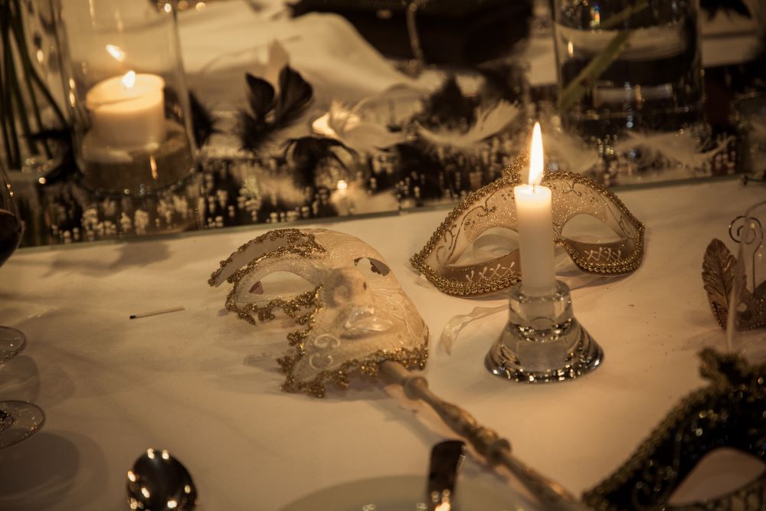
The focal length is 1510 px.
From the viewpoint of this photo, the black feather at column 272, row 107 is 57.8 in away.
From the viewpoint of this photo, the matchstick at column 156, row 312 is 43.3 in away.
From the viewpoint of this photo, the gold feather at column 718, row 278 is 38.7 in away.
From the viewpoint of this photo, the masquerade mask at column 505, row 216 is 42.6 in away.
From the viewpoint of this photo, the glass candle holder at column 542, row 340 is 37.2 in away.
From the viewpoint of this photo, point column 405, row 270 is 44.6 in away.
